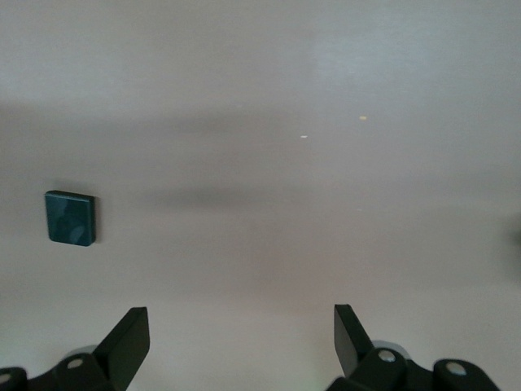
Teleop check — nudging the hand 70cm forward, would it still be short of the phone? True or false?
false

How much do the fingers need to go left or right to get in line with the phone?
left 28.6cm

